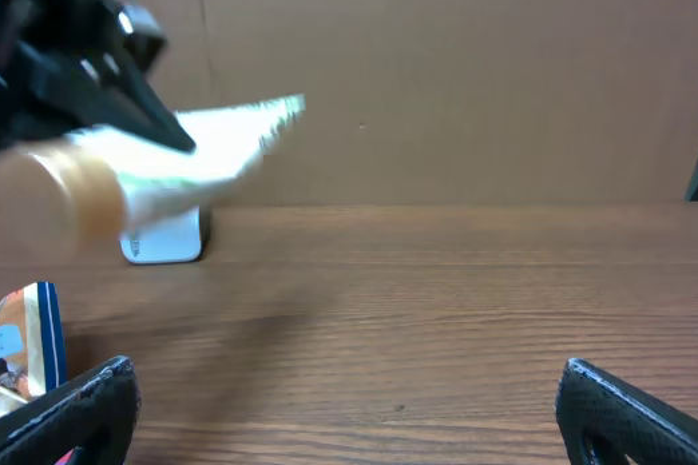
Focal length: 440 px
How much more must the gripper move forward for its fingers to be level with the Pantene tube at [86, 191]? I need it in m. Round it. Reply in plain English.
For the fingertips to be even with the Pantene tube at [86, 191], the arm must advance 0.09 meters.
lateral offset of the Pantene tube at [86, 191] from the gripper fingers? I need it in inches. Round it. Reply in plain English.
Measured sideways from the fingers, the position of the Pantene tube at [86, 191] is 4 inches left.
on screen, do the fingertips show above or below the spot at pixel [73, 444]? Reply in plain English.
In the photo, the fingertips are above the spot at pixel [73, 444].
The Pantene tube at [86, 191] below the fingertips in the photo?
No.
